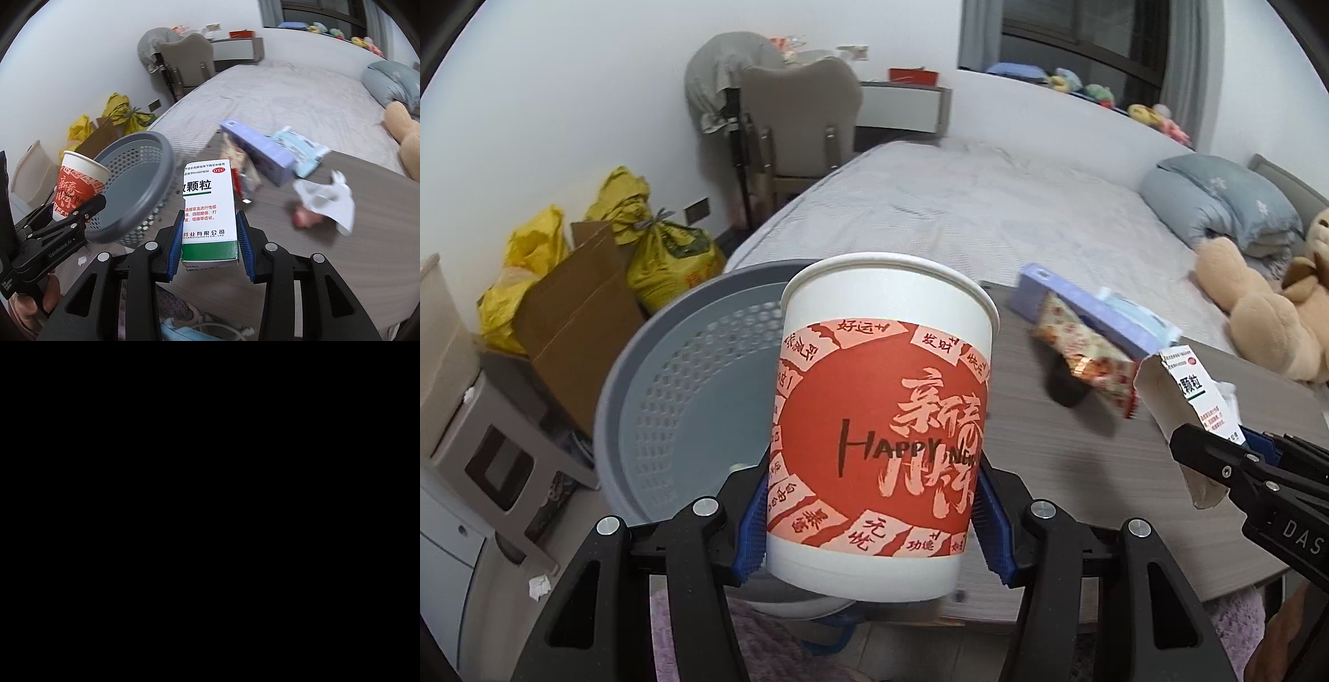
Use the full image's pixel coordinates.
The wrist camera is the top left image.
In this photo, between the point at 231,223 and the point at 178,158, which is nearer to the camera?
the point at 231,223

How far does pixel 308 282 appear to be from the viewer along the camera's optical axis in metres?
0.054

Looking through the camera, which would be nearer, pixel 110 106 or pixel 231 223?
pixel 231 223

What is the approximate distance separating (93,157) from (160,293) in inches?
34.63

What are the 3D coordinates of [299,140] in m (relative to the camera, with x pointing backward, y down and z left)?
(-0.227, -0.063, -0.143)

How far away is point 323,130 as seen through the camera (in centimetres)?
42.8

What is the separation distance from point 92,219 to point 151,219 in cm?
20.4

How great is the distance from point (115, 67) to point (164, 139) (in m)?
1.328

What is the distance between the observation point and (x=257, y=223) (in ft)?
0.646

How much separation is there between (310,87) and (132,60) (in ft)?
4.836

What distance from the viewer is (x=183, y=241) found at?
0.097 m

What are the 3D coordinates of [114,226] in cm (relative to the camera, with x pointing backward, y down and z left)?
(-19.2, 6.7, 13.6)

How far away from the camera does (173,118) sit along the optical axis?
62.2 centimetres

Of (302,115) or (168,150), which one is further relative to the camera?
(302,115)

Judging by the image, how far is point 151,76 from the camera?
4.378ft

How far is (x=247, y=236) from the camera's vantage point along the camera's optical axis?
8.7 centimetres

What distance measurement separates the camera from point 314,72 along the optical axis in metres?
0.908
